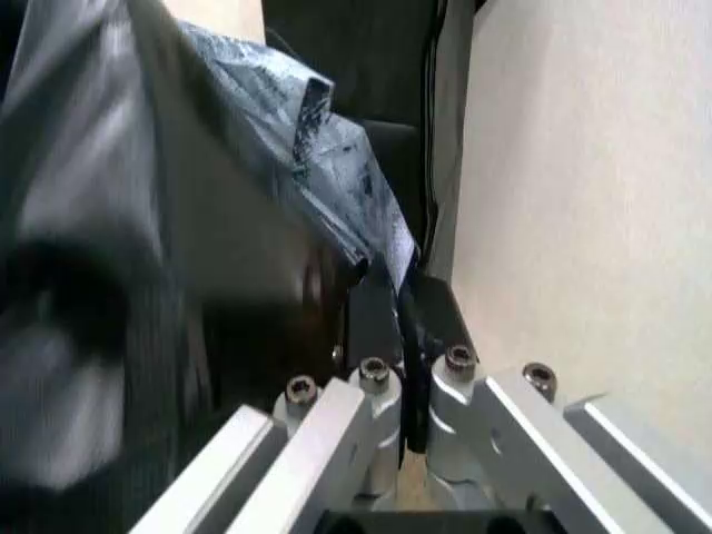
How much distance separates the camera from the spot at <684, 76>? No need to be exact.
The spot at <684, 76> appears at a camera distance of 23 centimeters.
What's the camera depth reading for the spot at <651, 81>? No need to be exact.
The spot at <651, 81> is at a depth of 24 centimeters.
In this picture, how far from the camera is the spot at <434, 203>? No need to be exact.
The range from the camera to the spot at <434, 203> is 27 centimeters.
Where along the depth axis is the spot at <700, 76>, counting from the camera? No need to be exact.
The z-distance from the camera to the spot at <700, 76> is 23 centimeters.
